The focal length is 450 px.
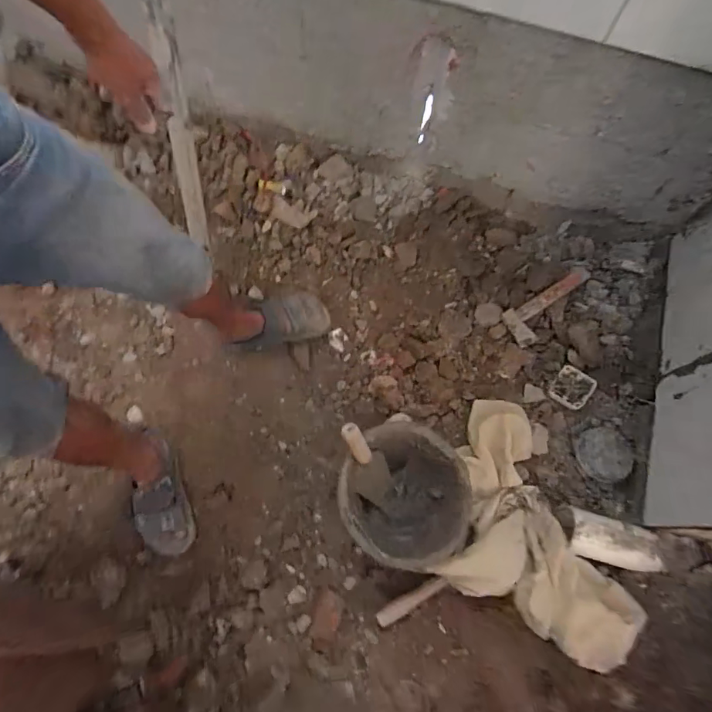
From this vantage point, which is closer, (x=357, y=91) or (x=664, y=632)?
(x=664, y=632)

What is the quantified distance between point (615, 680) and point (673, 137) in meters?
1.103

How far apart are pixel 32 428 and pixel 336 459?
57.3 cm

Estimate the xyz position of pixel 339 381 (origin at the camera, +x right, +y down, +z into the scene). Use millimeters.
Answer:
(-40, 63, 1108)

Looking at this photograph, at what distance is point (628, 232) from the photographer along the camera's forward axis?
4.082ft

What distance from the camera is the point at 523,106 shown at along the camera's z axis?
1.039 meters

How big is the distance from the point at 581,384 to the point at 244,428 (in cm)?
81.2

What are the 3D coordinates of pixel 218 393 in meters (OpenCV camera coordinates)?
(-0.336, 0.091, 1.107)

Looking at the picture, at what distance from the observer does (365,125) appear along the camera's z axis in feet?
4.022

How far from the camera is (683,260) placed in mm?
1165

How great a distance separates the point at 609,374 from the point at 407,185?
75.1 cm

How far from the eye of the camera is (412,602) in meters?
0.880

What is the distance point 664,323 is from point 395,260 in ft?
2.356

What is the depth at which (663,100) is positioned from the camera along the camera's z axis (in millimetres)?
918

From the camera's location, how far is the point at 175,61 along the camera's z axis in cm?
76.4

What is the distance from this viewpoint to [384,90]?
3.666 feet

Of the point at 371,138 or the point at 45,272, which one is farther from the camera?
the point at 371,138

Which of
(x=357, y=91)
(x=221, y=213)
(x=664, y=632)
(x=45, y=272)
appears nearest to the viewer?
(x=45, y=272)

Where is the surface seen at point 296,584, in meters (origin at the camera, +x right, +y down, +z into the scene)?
(-0.120, 0.465, 0.926)

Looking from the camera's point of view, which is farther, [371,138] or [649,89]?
[371,138]

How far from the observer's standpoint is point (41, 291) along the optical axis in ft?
3.803

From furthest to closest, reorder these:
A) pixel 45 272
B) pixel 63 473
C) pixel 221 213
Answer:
pixel 221 213
pixel 63 473
pixel 45 272

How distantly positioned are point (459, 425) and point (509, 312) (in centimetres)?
35.0
